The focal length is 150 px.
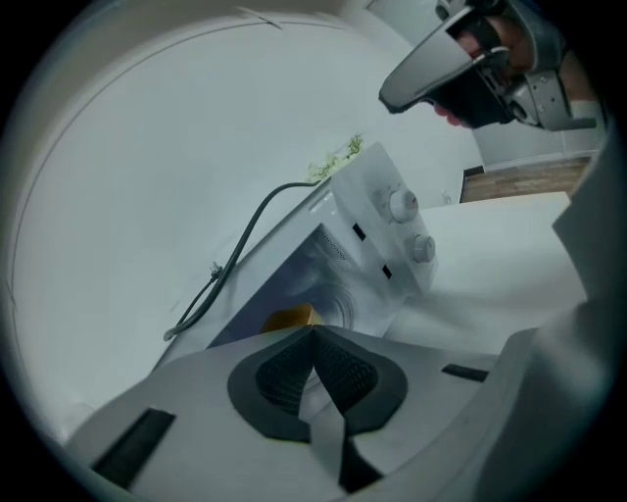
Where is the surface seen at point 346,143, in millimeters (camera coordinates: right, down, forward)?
(134, -458, 542)

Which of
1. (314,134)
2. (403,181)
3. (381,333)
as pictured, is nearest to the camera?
(403,181)

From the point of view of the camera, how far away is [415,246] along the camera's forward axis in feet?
0.597

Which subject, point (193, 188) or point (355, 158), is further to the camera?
point (193, 188)

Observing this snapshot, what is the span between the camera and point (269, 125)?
1.379 feet

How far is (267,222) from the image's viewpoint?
42.5 centimetres

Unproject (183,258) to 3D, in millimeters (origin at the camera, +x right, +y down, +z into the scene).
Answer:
(-368, 20, 335)

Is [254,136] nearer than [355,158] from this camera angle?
No

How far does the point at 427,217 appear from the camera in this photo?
14.53 inches

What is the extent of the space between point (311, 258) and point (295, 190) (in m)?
0.265

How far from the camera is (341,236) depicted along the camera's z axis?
6.71 inches

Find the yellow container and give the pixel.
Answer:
(291,319)

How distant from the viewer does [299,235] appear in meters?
0.150

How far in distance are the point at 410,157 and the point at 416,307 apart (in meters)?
0.778

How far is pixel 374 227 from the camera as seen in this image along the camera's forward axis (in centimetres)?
17.2

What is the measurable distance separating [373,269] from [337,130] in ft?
2.094

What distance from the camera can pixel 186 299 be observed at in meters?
0.334

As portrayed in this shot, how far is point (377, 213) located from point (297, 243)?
0.310ft
